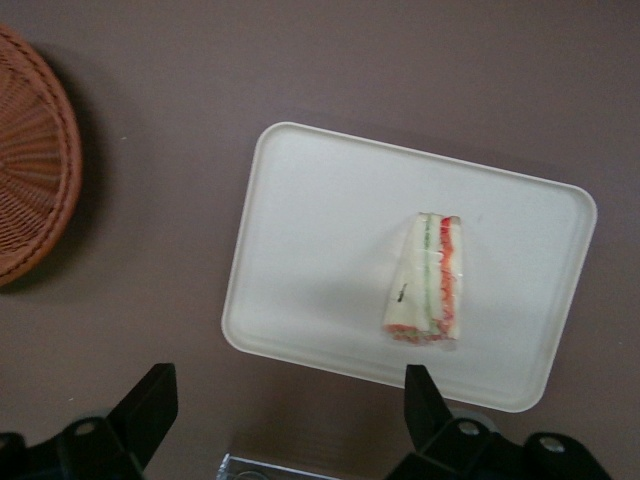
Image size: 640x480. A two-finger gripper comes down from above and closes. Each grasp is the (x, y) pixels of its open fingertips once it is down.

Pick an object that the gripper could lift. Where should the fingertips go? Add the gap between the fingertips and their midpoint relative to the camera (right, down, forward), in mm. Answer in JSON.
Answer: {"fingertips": [[388, 273], [468, 291]], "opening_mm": 90, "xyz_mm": [116, 41, 425]}

